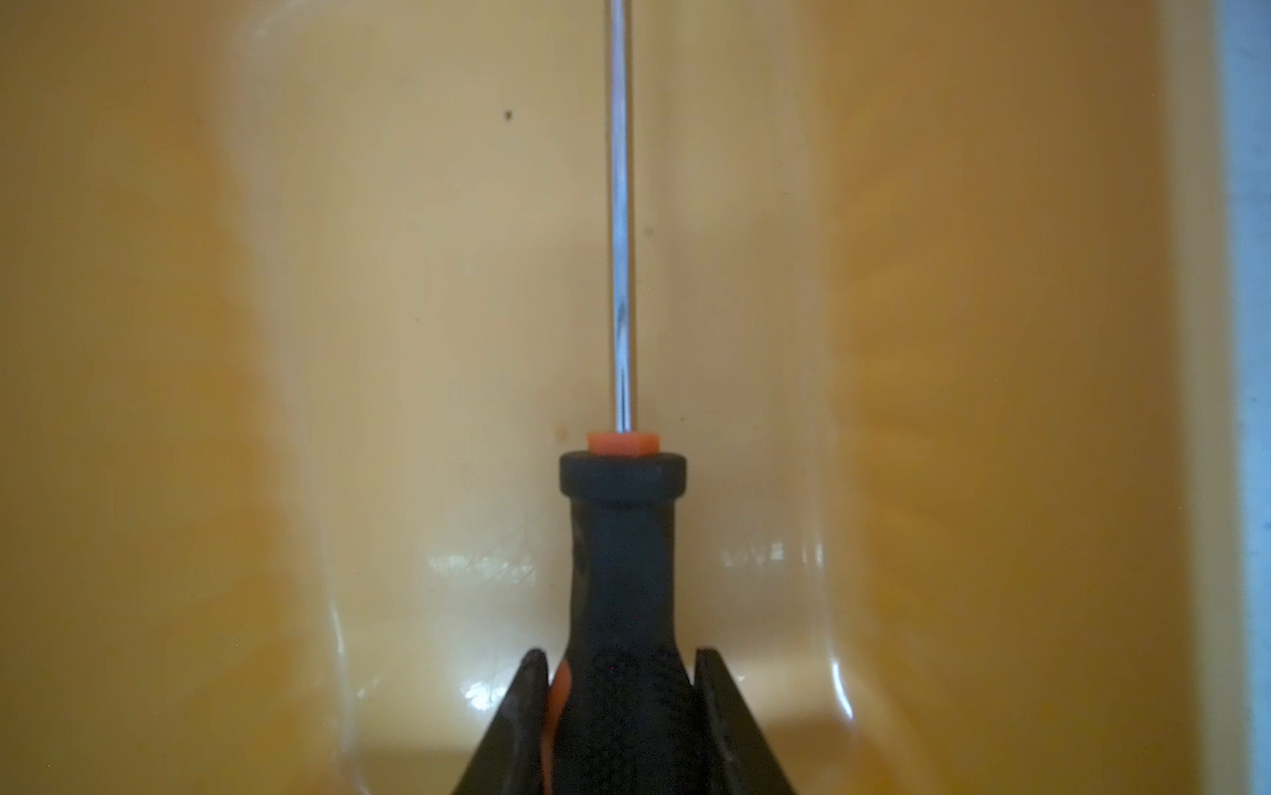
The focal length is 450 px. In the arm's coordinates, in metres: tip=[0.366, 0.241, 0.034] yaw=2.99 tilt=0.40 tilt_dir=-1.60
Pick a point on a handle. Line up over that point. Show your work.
Handle: at (623, 550)
Spot straight below the gripper: (621, 661)
Gap right in the image ~ 0.001 m
Gap up in the image ~ 0.026 m
Image right, in the arm's axes = (cos(yaw), sin(yaw)) = (cos(2.99), sin(2.99)) = (-0.989, 0.151)
Image up, in the arm's axes = (-sin(yaw), cos(yaw)) = (-0.151, -0.989)
Move = gap right * image right + gap up * image up = 0.001 * (-0.989, 0.151) + 0.026 * (-0.151, -0.989) = (-0.005, -0.026) m
New position = tip + move = (0.366, 0.241) + (-0.005, -0.026) = (0.361, 0.215) m
Length of the move = sqrt((-0.005)**2 + (-0.026)**2) = 0.026 m
Lined up to begin with (within 0.02 m)? 0.026 >= 0.02, so no
